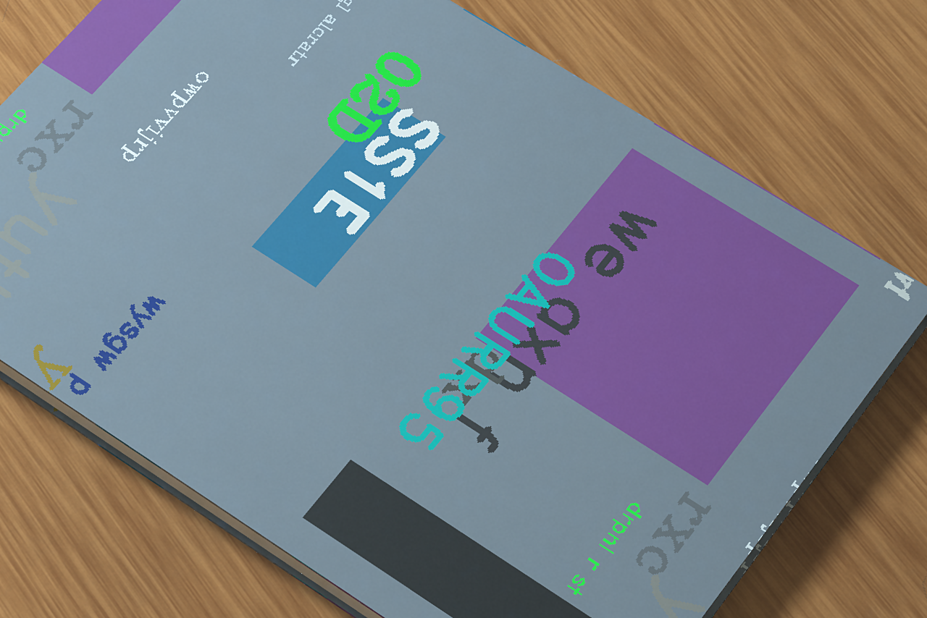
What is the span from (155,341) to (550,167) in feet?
0.361

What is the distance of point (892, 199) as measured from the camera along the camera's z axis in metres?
0.787

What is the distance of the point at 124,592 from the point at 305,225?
104 millimetres

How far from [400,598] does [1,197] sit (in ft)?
0.486

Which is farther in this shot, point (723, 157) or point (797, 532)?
point (723, 157)

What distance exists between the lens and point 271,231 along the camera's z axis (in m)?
0.764

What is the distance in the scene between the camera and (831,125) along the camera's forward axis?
0.798 meters

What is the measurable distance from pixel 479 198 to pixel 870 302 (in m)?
0.101

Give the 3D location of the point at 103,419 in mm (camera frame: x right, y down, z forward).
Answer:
(-86, 26, 736)

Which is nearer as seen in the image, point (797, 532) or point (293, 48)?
point (797, 532)

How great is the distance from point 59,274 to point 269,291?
0.052m

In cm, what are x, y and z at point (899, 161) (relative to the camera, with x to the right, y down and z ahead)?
(11.3, -3.8, 79.3)

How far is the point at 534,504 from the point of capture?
2.389ft

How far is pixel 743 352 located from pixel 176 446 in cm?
14.0

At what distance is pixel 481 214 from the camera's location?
768mm

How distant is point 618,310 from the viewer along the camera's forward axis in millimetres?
755

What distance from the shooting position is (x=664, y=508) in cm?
72.9

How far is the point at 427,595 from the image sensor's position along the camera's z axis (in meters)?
0.716

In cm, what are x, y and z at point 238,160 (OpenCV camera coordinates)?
(-5.7, -3.8, 77.4)

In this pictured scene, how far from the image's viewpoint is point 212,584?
2.391 feet
